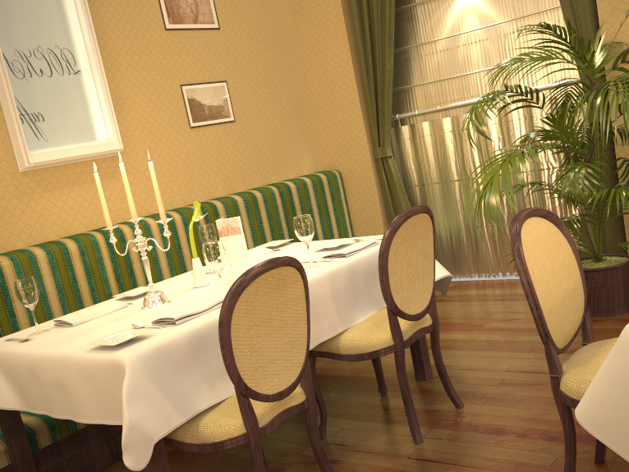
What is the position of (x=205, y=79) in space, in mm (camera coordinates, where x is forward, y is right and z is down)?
(5137, -754, -1088)

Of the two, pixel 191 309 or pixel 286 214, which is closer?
pixel 191 309

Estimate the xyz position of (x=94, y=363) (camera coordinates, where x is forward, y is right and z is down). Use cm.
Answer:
(238, -71, 41)

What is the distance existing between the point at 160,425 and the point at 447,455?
3.85ft

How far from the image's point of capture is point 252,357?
232 cm

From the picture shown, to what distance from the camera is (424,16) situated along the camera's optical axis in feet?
17.9

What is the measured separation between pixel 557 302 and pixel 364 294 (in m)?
1.12

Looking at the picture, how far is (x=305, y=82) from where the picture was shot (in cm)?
597

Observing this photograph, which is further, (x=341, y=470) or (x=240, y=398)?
(x=341, y=470)

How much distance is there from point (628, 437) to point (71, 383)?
177 cm

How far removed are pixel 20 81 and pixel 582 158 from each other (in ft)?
10.4

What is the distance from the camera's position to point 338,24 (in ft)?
18.6

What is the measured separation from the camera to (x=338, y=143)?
19.4ft

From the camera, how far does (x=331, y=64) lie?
19.0 feet

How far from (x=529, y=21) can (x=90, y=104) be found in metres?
2.94

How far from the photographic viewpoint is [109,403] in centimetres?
239

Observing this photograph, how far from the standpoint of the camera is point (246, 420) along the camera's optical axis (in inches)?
91.4

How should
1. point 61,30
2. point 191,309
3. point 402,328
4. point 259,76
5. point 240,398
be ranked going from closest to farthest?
point 240,398, point 191,309, point 402,328, point 61,30, point 259,76

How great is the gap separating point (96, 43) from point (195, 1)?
0.98 m

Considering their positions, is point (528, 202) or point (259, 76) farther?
point (259, 76)

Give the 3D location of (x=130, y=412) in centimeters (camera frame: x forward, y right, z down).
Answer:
(219, -56, 53)

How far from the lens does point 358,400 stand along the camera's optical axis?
140 inches

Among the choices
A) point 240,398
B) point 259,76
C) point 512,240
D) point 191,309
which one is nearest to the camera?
point 512,240
